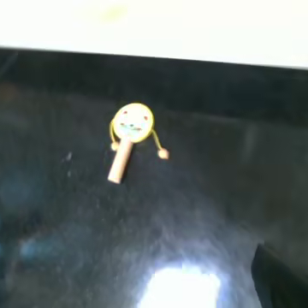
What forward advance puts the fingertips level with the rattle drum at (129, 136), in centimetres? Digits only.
23
